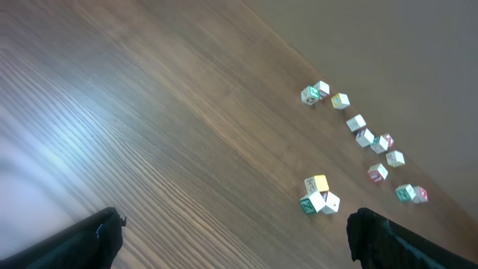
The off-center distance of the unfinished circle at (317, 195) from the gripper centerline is 0.145 m to the right.
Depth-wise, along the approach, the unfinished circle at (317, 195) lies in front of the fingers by 0.282 m.
